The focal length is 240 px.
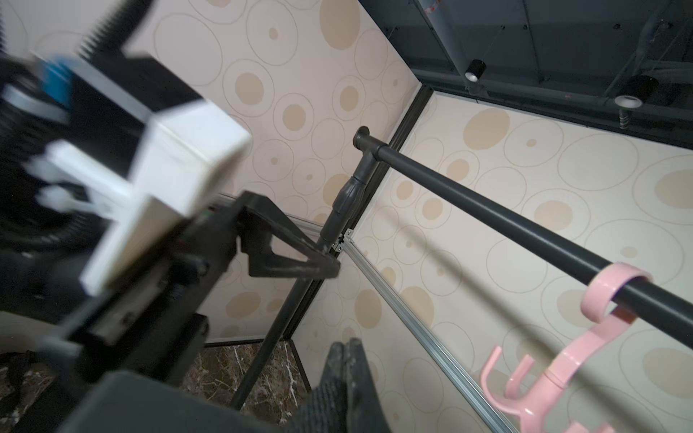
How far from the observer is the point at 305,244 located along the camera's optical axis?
17.5 cm

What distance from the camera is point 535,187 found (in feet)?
1.635

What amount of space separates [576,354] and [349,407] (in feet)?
0.562

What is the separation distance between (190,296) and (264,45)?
1.653ft

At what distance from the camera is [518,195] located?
516mm

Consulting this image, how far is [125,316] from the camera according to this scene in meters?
0.106

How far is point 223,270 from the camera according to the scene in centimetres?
16.9

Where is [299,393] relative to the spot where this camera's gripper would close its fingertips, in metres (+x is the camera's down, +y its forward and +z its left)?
(0.463, 0.651, 0.142)

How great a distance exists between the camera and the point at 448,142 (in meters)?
0.661

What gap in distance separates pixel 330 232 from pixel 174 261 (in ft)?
0.717

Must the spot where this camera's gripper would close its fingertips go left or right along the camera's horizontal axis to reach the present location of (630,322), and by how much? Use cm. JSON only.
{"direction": "right", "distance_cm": 16.9}

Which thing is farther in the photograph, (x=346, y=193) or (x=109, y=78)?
(x=346, y=193)

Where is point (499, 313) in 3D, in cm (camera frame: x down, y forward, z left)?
(18.7, 49.3, -31.4)

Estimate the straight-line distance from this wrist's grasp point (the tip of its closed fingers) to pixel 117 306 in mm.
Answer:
99

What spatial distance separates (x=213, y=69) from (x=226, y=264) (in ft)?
1.445

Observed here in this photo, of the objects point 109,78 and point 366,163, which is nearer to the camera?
point 109,78

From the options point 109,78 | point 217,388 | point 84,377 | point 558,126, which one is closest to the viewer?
point 109,78

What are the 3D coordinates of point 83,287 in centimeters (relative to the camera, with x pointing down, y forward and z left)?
(3.1, 11.1, 12.1)

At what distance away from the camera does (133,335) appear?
0.368ft

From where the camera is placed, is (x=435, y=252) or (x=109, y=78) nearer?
(x=109, y=78)

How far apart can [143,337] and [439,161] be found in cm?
68.6

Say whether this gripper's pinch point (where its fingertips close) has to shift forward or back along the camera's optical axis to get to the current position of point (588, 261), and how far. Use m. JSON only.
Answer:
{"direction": "forward", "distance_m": 0.056}

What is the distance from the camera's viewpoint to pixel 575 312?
16.38 inches

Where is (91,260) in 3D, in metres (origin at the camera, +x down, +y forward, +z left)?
(0.020, 0.117, 0.123)

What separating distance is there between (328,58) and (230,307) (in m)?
0.716

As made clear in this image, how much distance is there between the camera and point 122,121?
0.238 ft

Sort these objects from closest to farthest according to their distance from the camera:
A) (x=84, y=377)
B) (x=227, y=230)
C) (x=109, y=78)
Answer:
1. (x=109, y=78)
2. (x=84, y=377)
3. (x=227, y=230)
